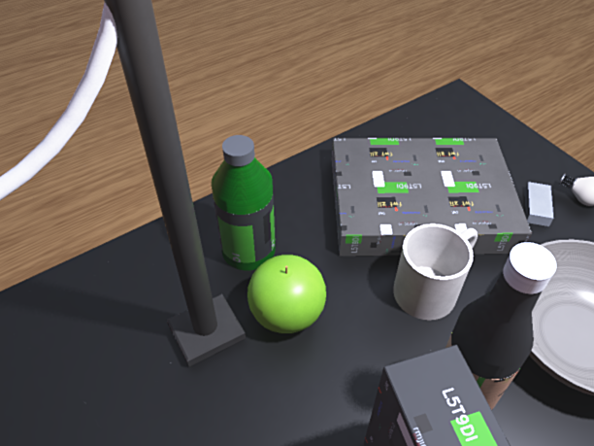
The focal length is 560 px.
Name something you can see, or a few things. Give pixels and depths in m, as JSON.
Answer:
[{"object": "mug", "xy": [435, 259], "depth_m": 0.624}, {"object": "block", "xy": [539, 204], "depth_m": 0.687}, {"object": "bottle", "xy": [504, 321], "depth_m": 0.395}, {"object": "box", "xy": [423, 192], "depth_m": 0.667}]

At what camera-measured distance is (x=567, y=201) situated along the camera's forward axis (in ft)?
2.335

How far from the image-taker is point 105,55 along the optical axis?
0.323 m

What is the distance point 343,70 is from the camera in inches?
82.88

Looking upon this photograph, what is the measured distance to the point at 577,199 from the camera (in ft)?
2.343

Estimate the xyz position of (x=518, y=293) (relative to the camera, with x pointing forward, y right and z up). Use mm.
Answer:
(370, 150, -48)

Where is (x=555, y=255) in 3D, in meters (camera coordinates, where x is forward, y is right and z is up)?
(0.607, 0.288, -0.036)

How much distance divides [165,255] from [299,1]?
2.045 m

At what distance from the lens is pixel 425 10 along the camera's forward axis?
2.405 meters

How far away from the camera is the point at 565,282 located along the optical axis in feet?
2.012

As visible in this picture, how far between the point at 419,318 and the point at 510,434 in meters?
0.143

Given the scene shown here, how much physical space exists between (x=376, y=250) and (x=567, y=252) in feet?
0.698

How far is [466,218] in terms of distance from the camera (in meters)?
0.641

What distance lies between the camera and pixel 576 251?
1.988ft

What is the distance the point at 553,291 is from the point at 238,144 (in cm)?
38.2

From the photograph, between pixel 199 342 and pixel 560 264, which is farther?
pixel 560 264
